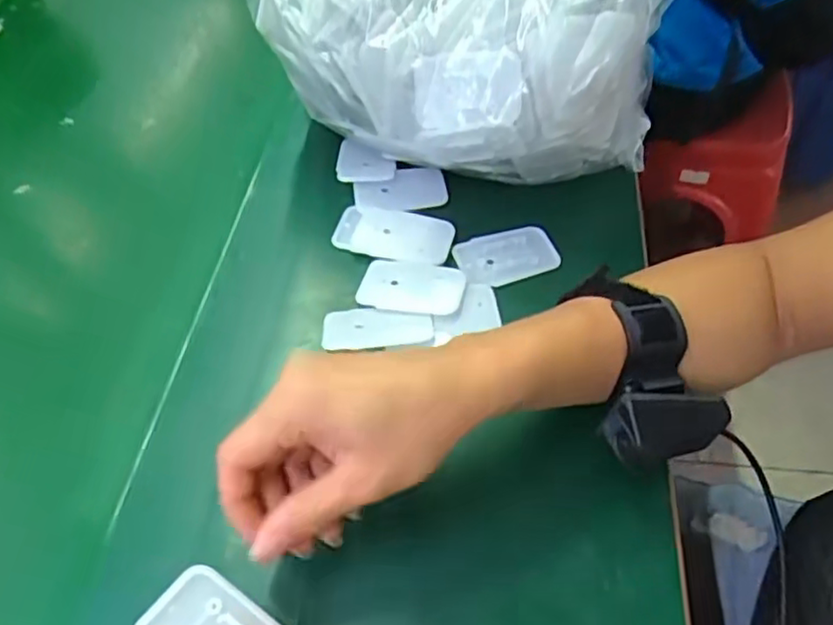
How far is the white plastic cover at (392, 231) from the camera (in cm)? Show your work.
Opposite edges: (335, 227), (452, 243)
Real size ~ 8.3 cm
Apparent size = sqrt((452 - 335)**2 + (243 - 227)**2) = 118 px
Focal length ~ 660 px
Distance = focal length * real size / apparent size = 660 * 8.3 / 118 = 46.4 cm
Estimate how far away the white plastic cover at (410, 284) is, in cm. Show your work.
Opposite edges: (360, 282), (463, 294)
Real size ~ 7.0 cm
Apparent size = sqrt((463 - 360)**2 + (294 - 282)**2) = 104 px
Distance = focal length * real size / apparent size = 660 * 7.0 / 104 = 44.4 cm
